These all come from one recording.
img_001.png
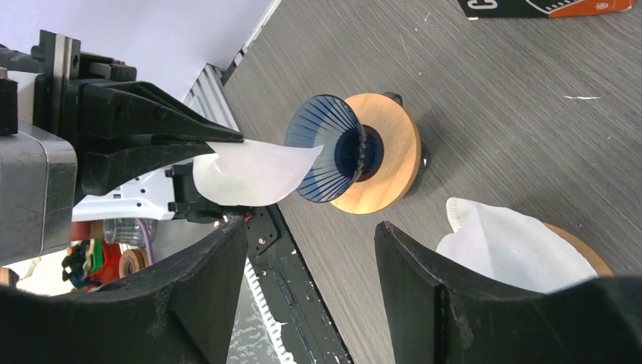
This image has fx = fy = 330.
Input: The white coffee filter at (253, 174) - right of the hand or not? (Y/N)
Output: N.
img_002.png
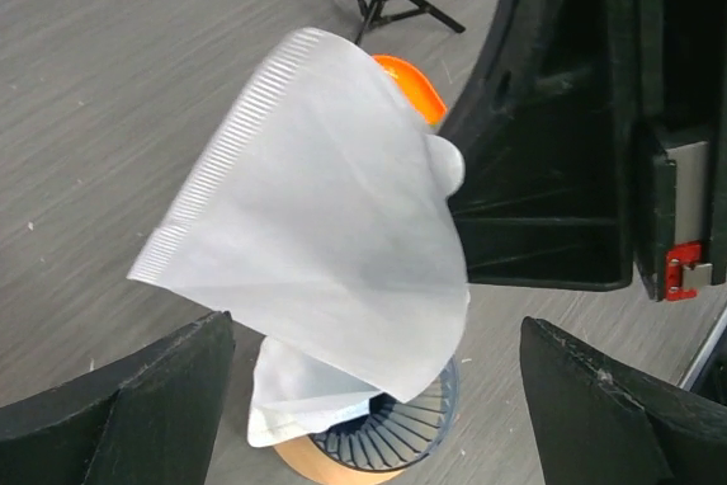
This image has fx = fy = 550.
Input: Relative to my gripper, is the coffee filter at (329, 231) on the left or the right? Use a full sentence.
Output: Compared with the jaws, the coffee filter at (329, 231) is off to the left.
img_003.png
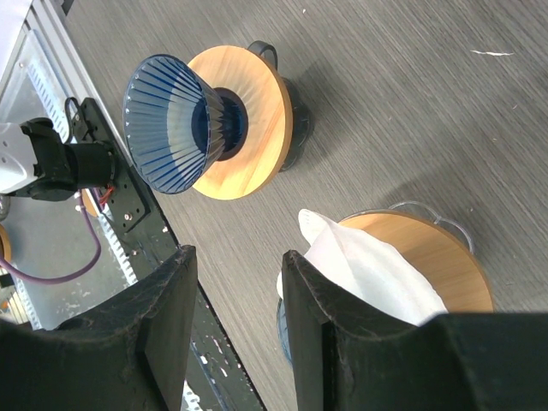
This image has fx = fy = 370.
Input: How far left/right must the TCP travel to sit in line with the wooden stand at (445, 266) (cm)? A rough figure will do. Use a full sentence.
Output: The off-center distance of the wooden stand at (445, 266) from the gripper centerline is 12 centimeters right.
